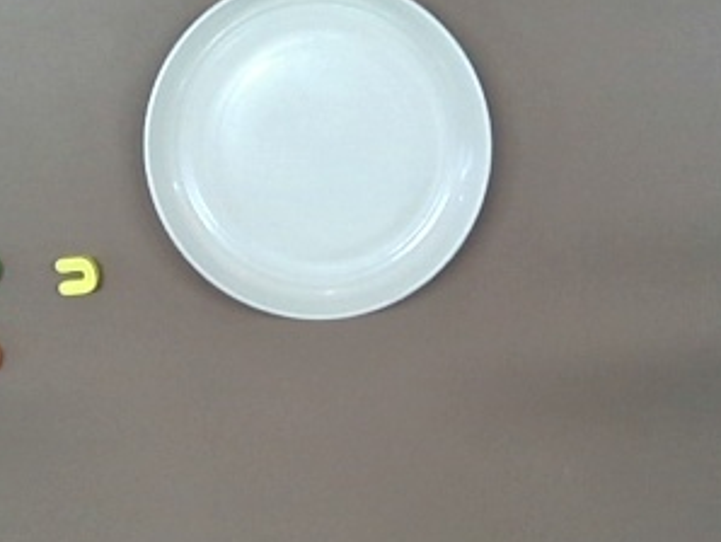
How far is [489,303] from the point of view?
57.9cm

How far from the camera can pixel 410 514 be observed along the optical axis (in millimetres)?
608

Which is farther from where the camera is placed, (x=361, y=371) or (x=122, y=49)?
(x=361, y=371)

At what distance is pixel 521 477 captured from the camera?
1.977 ft

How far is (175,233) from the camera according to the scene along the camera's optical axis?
0.546 metres

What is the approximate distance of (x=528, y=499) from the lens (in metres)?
0.606

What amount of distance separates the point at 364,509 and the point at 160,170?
25.2 cm

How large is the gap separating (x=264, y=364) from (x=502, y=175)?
18.7cm

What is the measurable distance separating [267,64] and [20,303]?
215mm

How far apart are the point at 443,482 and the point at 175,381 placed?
7.22 inches

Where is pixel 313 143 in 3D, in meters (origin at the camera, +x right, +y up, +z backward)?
(-0.028, 0.075, -0.555)

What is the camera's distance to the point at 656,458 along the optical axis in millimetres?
599

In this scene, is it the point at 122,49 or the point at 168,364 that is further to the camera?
the point at 168,364

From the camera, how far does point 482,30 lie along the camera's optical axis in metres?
0.544

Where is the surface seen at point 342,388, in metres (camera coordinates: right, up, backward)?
(-0.012, -0.074, -0.591)

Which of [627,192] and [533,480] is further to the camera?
[533,480]

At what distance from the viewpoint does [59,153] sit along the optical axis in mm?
559

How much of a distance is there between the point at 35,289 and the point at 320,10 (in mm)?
245

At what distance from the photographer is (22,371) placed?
58.9 cm

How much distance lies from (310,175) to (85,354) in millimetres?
183

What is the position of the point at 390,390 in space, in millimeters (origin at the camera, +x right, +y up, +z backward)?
(19, -75, -591)
